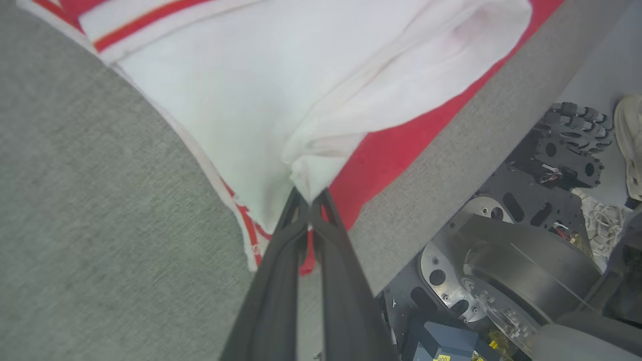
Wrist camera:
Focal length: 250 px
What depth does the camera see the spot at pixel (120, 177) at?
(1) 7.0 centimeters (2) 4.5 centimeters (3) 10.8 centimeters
(3)
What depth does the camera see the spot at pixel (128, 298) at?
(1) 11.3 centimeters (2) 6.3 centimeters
(1)
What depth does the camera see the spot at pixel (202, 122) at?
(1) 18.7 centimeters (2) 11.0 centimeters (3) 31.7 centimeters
(2)
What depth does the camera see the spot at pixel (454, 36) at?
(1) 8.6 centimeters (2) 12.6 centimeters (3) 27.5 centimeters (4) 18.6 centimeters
(2)
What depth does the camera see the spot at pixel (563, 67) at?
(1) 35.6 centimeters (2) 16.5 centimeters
(2)
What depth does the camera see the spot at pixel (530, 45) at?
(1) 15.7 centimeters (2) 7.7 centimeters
(1)
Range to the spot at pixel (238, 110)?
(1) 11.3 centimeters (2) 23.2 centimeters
(1)
